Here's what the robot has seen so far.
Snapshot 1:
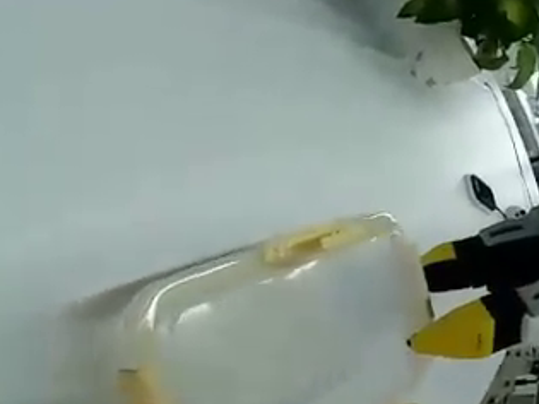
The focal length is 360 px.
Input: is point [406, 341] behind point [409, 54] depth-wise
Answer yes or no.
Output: No
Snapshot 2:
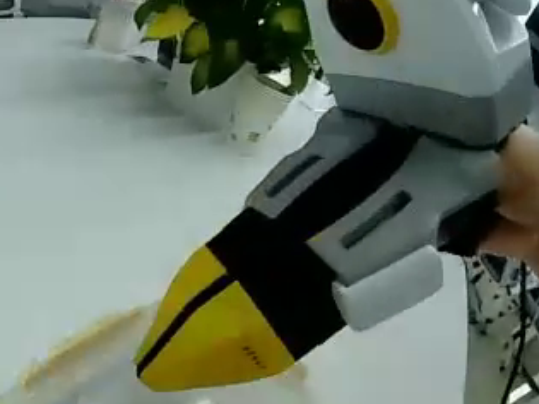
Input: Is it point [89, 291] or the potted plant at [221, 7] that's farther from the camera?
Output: The potted plant at [221, 7]
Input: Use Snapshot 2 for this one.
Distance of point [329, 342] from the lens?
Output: 0.319 m
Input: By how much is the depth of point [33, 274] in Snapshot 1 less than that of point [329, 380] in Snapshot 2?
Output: 0.138 m
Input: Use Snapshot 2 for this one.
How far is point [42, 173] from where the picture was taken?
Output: 0.297 m
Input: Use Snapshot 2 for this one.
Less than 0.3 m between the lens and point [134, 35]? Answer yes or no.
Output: No
